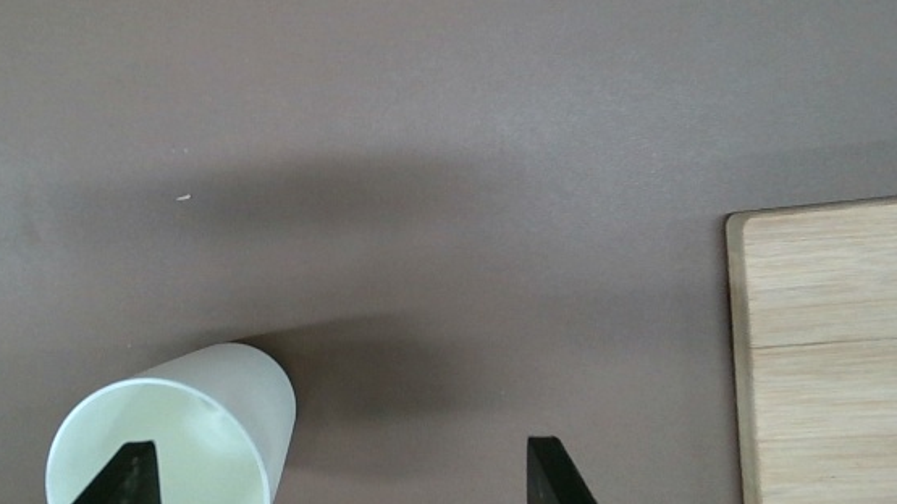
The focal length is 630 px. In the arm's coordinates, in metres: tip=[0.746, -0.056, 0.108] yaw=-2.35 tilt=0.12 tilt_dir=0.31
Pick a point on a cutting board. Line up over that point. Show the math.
Cutting board: at (812, 272)
Where the gripper would land: (384, 344)
Error right in the image ~ 0.168 m
Error up in the image ~ 0.034 m
Image right, in the arm's axes = (cos(yaw), sin(yaw)) = (cos(-2.35), sin(-2.35)) = (-0.703, -0.711)
Image up, in the arm's axes = (-sin(yaw), cos(yaw)) = (0.711, -0.703)
Move = error right * image right + error up * image up = 0.168 * (-0.703, -0.711) + 0.034 * (0.711, -0.703) = (-0.094, -0.143) m
Target = tip + move = (0.746, -0.056) + (-0.094, -0.143) = (0.652, -0.199) m
Distance to move = sqrt((-0.094)**2 + (-0.143)**2) = 0.171 m
Already lined up (within 0.02 m)? 0.171 >= 0.02, so no
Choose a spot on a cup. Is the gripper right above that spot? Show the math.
Cup: at (235, 404)
Where the gripper would land: (384, 344)
Error right in the image ~ -0.042 m
Error up in the image ~ -0.003 m
Image right, in the arm's axes = (cos(yaw), sin(yaw)) = (cos(-2.35), sin(-2.35)) = (-0.703, -0.711)
Image up, in the arm's axes = (-sin(yaw), cos(yaw)) = (0.711, -0.703)
Move = error right * image right + error up * image up = -0.042 * (-0.703, -0.711) + (-0.003) * (0.711, -0.703) = (0.027, 0.032) m
Target = tip + move = (0.746, -0.056) + (0.027, 0.032) = (0.773, -0.024) m
Distance to move = sqrt(0.027**2 + 0.032**2) = 0.042 m
Lined up (within 0.02 m)? 0.042 >= 0.02, so no
